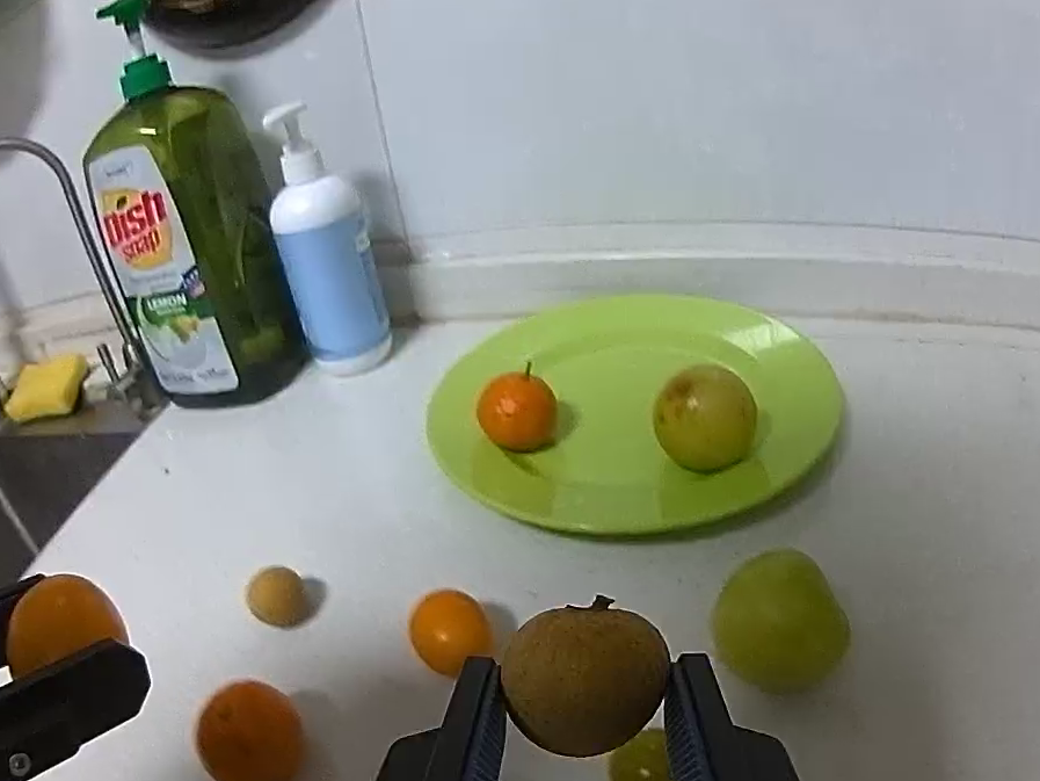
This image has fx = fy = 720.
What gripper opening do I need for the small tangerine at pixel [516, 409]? 4.1 centimeters
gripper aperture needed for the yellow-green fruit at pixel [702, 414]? 4.9 centimeters
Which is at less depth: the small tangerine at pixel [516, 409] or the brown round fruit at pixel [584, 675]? the brown round fruit
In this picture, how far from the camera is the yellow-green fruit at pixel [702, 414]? 31.4 centimeters
